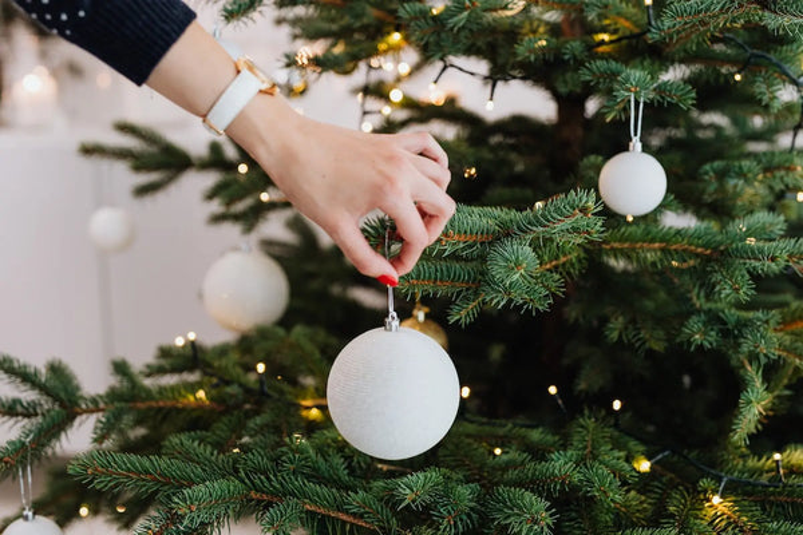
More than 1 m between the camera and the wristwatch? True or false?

False.

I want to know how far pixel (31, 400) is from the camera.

0.838 m.

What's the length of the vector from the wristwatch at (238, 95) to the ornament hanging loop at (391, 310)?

0.157 m.

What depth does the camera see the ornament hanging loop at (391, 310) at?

0.637 m.

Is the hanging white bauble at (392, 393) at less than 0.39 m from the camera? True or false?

False.

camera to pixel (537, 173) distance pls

0.918 m.

